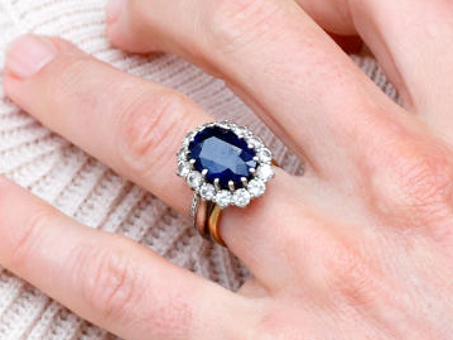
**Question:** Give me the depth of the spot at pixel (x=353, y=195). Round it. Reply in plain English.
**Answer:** The spot at pixel (x=353, y=195) is at a depth of 34 centimeters.

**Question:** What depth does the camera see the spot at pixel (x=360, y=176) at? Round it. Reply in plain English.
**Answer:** The estimated depth of the spot at pixel (x=360, y=176) from the camera is 34 centimeters.

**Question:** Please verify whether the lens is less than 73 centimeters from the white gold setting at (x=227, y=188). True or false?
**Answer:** True

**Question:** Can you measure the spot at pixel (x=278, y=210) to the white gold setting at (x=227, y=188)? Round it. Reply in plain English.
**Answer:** The actual distance between the spot at pixel (x=278, y=210) and the white gold setting at (x=227, y=188) is close to 1 centimeter.

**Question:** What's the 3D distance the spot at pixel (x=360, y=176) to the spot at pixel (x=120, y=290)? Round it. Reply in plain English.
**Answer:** The estimated distance from the spot at pixel (x=120, y=290) to the spot at pixel (x=360, y=176) is 5 centimeters.

